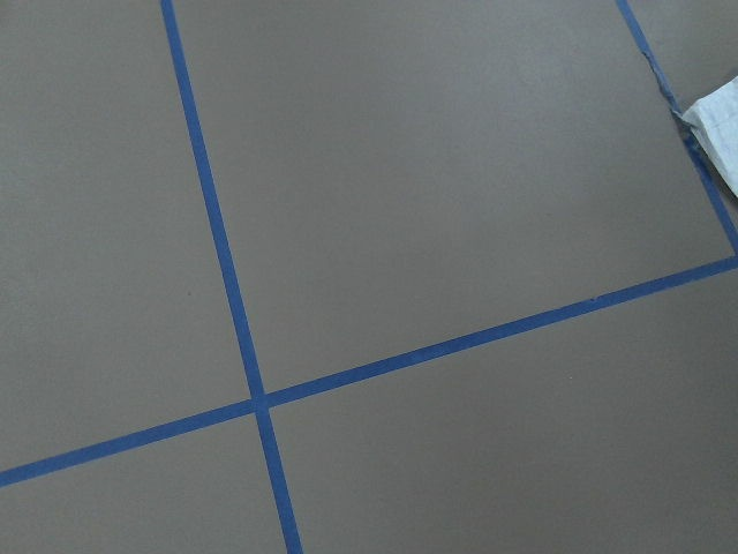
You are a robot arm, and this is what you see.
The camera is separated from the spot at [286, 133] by 0.443 meters.
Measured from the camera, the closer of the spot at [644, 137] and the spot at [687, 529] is the spot at [687, 529].
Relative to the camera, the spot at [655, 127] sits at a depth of 0.464 meters.
